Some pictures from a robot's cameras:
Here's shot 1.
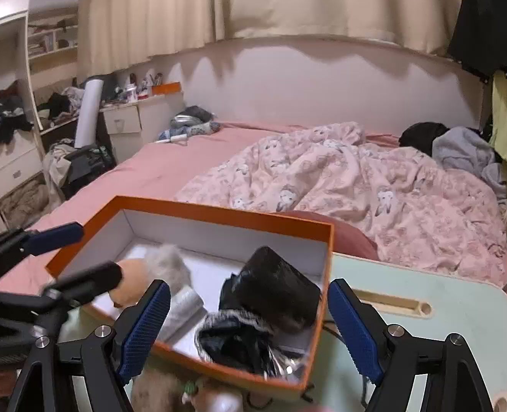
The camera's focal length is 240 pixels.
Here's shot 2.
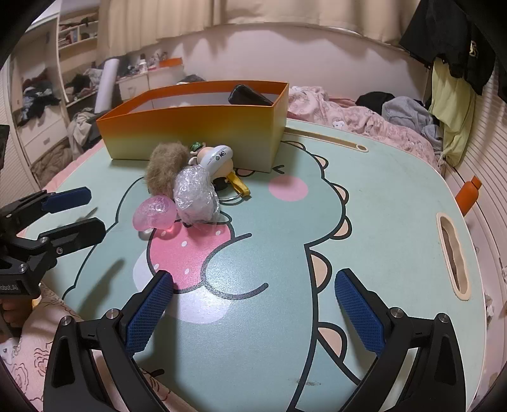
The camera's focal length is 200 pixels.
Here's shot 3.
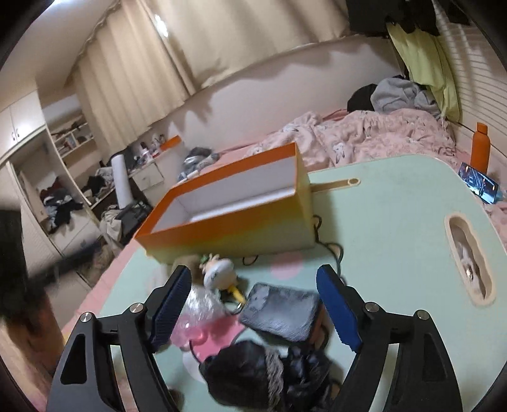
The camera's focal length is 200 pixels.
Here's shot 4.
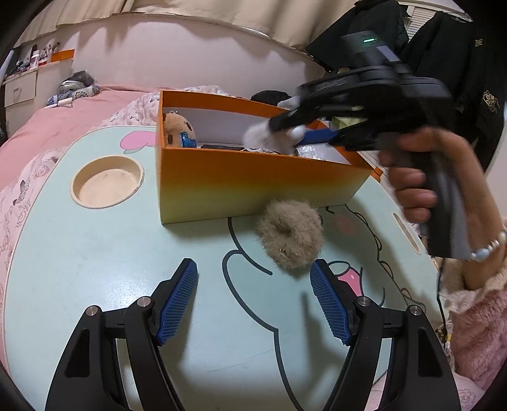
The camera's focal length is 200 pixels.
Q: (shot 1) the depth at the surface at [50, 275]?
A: The distance between the camera and the surface at [50, 275] comes out to 16.0 centimeters.
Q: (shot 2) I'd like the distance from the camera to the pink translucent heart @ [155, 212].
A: Relative to the camera, the pink translucent heart @ [155, 212] sits at a depth of 13.5 centimeters.
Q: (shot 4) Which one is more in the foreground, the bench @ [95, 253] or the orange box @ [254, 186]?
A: Of the orange box @ [254, 186] and the bench @ [95, 253], the one nearer the lens is the bench.
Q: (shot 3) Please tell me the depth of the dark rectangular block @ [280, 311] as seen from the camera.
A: From the look of it, the dark rectangular block @ [280, 311] is 12.8 centimeters from the camera.
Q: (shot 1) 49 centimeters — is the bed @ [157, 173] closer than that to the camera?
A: No.
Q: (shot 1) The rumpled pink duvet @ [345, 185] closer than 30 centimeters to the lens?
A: No.
